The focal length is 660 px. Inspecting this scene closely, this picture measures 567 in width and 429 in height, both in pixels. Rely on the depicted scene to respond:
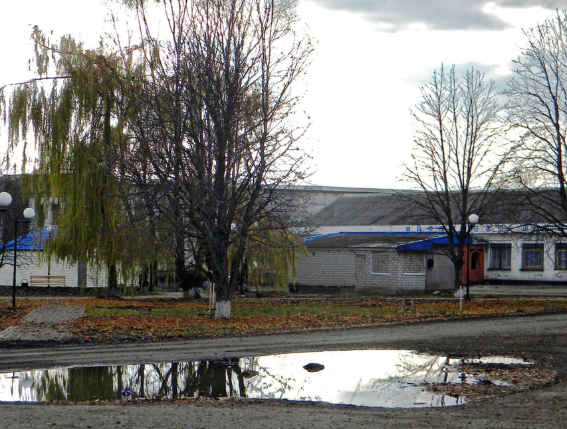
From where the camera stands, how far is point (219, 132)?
67.3ft

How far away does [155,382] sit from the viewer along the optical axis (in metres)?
10.9

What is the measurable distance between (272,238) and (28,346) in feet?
43.0

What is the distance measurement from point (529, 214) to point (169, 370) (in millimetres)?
35915

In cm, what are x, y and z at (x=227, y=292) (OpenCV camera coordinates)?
(-176, 245, 2080)

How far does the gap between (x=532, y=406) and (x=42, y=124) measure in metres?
23.7

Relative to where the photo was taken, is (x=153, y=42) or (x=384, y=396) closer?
(x=384, y=396)

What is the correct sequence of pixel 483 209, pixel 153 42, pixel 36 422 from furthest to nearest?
pixel 483 209 > pixel 153 42 > pixel 36 422

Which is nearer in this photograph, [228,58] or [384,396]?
[384,396]

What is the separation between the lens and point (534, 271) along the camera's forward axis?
46.8 m

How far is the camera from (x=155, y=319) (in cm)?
2000

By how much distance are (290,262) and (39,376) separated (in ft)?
68.0

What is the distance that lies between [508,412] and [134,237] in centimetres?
1952

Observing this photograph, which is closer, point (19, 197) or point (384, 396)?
point (384, 396)

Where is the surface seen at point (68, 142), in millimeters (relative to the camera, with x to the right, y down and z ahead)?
(-9069, -3062, 27481)

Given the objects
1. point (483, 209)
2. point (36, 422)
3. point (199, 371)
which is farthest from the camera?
point (483, 209)

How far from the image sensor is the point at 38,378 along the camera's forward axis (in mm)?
10764

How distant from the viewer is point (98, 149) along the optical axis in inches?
1075

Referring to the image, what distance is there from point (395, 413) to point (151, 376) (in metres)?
4.65

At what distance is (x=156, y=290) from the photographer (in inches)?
1549

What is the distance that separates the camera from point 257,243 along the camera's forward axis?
82.6 ft

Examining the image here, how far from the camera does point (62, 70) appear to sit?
2755 cm

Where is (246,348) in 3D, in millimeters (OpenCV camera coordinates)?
(-815, 2928, 14421)
